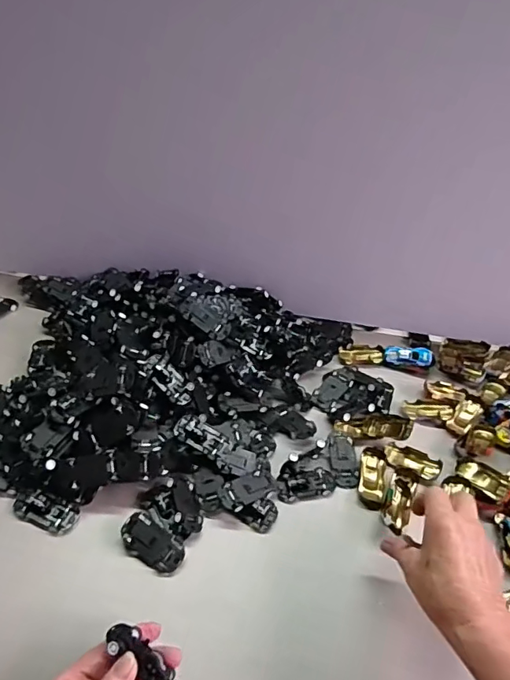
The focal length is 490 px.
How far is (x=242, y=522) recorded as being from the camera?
0.50 meters

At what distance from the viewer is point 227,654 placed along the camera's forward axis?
42.0 cm

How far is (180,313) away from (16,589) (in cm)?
31.9

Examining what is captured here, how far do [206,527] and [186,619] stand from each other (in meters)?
0.08

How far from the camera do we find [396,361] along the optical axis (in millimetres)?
677

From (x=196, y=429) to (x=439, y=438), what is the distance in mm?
305

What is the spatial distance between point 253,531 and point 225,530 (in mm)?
28

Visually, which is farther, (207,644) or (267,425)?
(267,425)

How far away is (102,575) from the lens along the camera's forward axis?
0.45m

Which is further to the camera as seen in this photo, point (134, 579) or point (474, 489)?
point (474, 489)

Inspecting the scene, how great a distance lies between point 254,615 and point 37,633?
18.7cm

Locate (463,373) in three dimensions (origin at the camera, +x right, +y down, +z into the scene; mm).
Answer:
(284, 45, 671)

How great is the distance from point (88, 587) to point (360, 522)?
0.27 m

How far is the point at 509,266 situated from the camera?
0.73 m

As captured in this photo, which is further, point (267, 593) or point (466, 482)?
point (466, 482)

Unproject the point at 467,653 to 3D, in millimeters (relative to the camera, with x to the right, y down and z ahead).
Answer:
(147, 216, 340)

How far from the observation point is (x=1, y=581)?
1.447 feet

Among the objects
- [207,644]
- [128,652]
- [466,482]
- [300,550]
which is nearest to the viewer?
[128,652]

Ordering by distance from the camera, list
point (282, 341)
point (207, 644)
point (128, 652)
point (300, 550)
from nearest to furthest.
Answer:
point (128, 652) → point (207, 644) → point (300, 550) → point (282, 341)

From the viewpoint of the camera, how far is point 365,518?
1.693 feet

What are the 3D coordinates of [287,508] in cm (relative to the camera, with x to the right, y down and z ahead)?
(3.4, 17.5, 51.5)

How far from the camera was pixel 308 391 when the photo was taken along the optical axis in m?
0.63

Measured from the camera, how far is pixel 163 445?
51.8 centimetres
